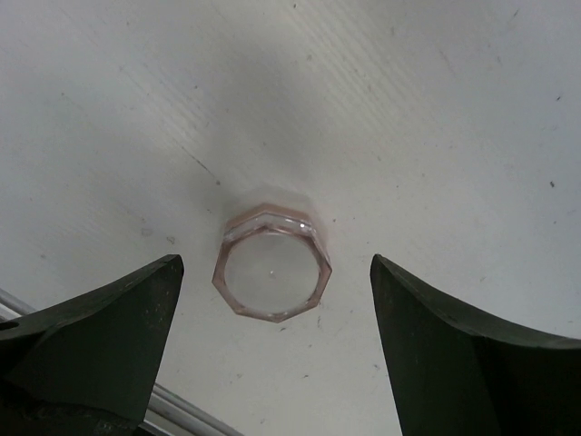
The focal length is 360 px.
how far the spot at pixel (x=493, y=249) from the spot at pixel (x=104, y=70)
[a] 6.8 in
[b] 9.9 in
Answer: b
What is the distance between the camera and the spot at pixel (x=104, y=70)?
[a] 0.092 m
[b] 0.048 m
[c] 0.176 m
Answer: c
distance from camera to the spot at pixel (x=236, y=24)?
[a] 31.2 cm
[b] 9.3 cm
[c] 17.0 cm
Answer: c
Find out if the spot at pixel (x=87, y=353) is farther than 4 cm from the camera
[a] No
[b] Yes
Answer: b
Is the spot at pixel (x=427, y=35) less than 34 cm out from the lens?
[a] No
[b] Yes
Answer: b
